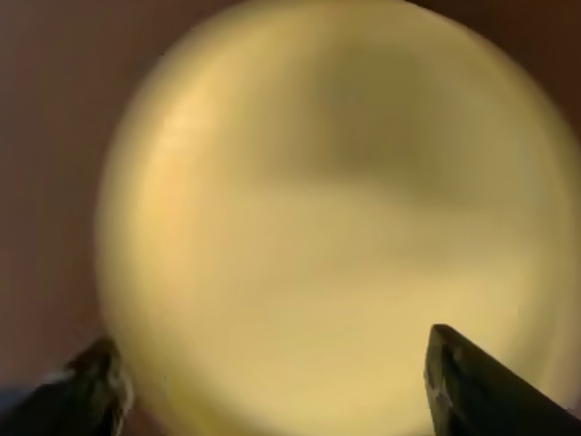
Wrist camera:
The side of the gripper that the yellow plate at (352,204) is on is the right.
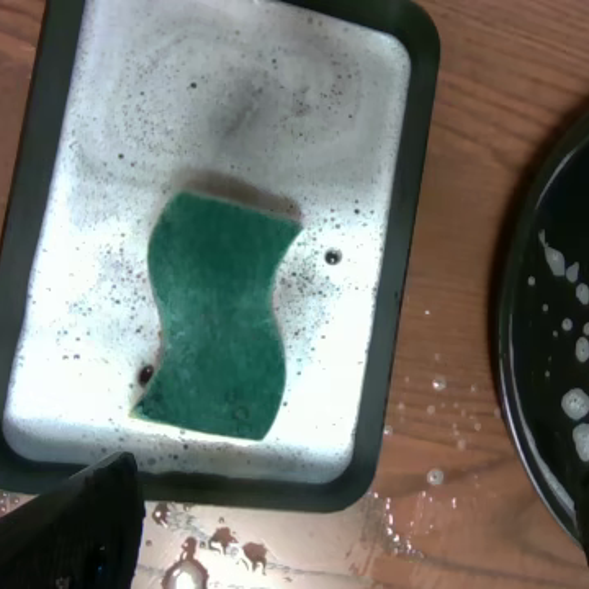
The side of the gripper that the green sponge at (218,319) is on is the left.
